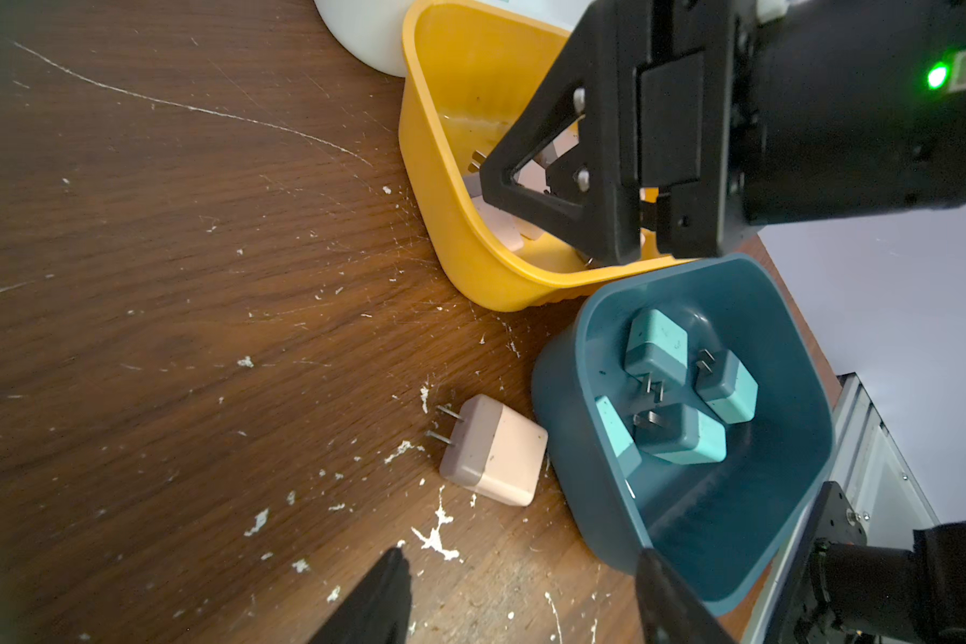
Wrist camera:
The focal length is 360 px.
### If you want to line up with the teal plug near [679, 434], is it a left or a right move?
right

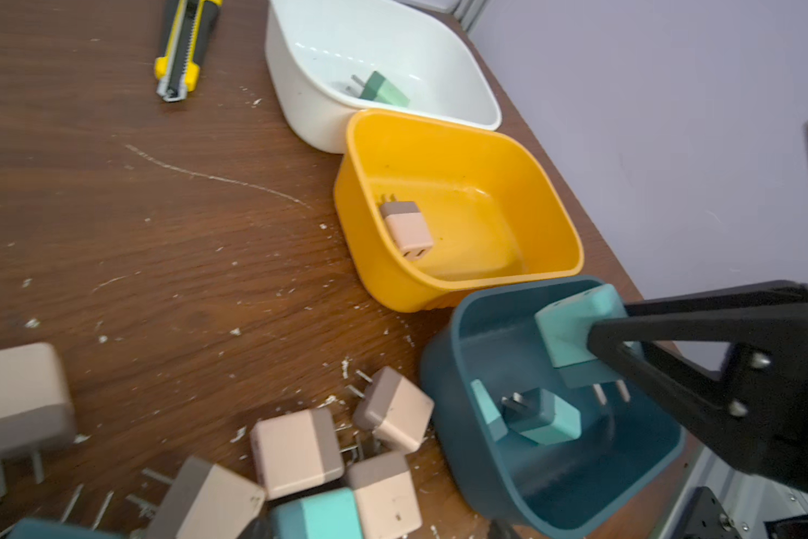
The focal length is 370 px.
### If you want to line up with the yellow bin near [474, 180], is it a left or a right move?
right

